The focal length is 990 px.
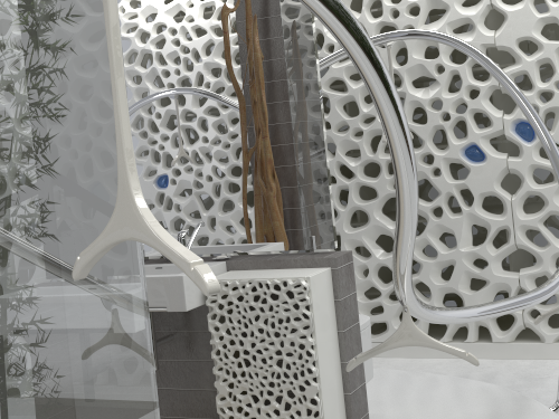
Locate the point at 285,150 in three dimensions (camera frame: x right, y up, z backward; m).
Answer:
(0.03, 0.26, -4.41)

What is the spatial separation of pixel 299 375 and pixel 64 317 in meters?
1.73

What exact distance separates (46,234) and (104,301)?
0.30 m

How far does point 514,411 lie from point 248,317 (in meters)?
1.45

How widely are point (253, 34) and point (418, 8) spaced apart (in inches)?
106

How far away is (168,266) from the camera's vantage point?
14.8ft

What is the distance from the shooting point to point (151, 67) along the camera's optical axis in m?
4.64

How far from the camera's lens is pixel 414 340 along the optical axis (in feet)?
10.5

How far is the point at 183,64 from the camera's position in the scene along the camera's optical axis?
15.0 ft

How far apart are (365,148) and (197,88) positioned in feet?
7.50

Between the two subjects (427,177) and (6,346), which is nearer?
(6,346)

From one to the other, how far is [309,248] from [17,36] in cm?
226

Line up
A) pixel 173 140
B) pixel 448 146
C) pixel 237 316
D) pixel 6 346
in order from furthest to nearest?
pixel 448 146 → pixel 173 140 → pixel 237 316 → pixel 6 346

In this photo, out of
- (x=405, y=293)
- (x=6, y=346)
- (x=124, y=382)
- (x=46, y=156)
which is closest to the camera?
(x=6, y=346)

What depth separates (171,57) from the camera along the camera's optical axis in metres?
4.59

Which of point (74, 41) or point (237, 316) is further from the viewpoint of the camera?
point (237, 316)

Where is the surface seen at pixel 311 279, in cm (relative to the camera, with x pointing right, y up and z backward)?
(13, -28, -404)

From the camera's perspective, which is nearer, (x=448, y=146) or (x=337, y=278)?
(x=337, y=278)

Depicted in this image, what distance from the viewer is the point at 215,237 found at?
4.60 m

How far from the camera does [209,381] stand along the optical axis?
454 cm

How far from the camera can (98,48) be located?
2.70 meters

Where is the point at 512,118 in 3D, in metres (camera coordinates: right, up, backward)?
(1.43, 0.56, -6.22)

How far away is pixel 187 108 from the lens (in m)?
4.59
